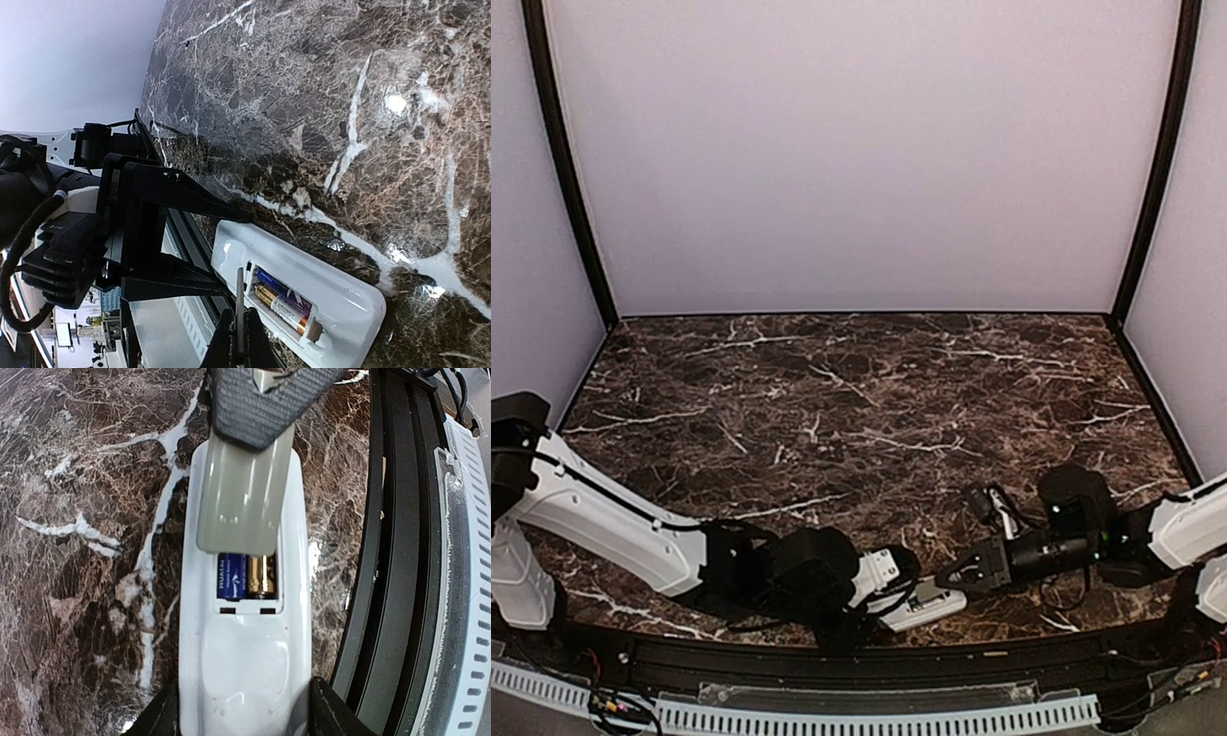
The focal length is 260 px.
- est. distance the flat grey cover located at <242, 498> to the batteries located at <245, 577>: 3.3 cm
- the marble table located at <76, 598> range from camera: 10.2 cm
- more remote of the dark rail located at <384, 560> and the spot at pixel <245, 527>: the dark rail located at <384, 560>
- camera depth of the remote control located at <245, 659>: 8.3 cm
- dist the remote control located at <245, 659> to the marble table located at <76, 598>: 7.9 cm
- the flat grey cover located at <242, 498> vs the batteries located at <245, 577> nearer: the flat grey cover
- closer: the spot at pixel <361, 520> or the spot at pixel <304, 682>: the spot at pixel <304, 682>
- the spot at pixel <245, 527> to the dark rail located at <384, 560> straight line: 9.2 cm
